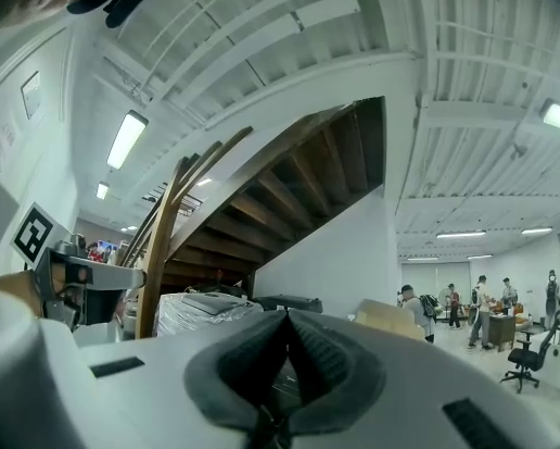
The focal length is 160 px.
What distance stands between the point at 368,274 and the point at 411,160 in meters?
1.265

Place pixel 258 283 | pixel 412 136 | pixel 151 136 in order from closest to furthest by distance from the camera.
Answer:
pixel 412 136
pixel 151 136
pixel 258 283

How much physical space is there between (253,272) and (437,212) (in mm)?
3405

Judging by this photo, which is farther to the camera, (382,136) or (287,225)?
(287,225)

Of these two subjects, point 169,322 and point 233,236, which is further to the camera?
point 233,236

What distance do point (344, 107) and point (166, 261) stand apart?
187.8cm

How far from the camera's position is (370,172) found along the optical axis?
171.2cm

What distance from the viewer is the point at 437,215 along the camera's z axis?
235.1cm

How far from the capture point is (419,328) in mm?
836

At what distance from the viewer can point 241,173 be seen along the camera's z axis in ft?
3.695

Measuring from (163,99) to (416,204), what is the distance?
3.411 m

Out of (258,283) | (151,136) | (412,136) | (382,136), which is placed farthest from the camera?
(258,283)

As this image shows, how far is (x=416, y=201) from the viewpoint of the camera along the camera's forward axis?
2109 millimetres

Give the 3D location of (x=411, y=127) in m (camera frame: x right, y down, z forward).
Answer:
(0.947, -0.719, 0.889)

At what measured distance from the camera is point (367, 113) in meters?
1.048

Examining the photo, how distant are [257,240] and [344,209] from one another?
1.106 metres

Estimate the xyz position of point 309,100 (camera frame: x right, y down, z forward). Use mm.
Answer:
(183, -797, 902)

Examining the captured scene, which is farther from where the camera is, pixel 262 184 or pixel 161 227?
pixel 161 227

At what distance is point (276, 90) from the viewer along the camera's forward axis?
86.8cm

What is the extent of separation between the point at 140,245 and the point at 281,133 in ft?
6.640

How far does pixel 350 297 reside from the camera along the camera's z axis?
166.1cm

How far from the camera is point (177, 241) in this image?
1305 millimetres

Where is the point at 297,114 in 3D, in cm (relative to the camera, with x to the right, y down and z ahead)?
(11.8, -76.3, 101.6)
